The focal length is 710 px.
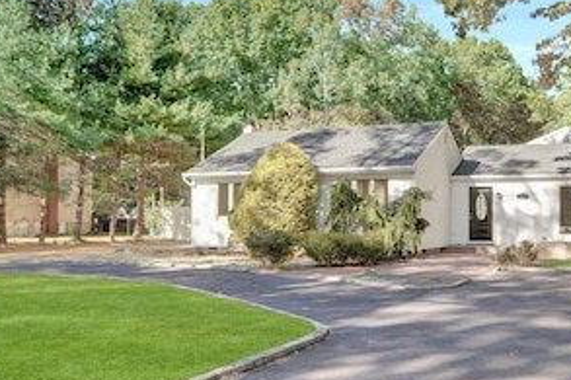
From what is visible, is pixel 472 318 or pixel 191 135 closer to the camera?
pixel 472 318

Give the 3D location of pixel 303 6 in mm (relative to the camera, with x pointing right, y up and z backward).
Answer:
(1525, 14390, -56745)

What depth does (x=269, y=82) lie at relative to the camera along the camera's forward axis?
5555 centimetres

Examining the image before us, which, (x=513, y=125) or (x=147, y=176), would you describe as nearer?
(x=147, y=176)

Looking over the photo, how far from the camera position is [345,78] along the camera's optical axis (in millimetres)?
47943

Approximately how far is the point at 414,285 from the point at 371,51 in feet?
114

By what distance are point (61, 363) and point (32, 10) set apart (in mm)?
31118

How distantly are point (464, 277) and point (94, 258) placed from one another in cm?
1412

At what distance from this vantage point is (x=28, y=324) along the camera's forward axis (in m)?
11.5

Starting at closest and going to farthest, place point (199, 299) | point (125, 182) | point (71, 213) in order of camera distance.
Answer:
1. point (199, 299)
2. point (125, 182)
3. point (71, 213)

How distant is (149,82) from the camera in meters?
36.1

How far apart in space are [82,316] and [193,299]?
2701 mm

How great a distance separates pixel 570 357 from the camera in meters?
8.47

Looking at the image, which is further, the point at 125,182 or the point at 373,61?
the point at 373,61

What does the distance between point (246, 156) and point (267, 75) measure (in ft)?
78.7

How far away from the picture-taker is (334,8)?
5263cm

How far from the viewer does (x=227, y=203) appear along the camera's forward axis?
101 feet

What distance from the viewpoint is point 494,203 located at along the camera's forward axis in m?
28.1

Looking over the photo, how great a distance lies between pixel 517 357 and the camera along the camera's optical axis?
28.3 feet

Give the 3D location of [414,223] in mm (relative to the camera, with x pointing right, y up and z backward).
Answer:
(4427, -1139, -23973)

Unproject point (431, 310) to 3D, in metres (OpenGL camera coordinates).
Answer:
(2.66, -2.20, -12.61)

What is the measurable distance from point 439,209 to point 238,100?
1993 centimetres

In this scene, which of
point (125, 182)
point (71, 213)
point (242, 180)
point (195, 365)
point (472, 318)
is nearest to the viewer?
point (195, 365)
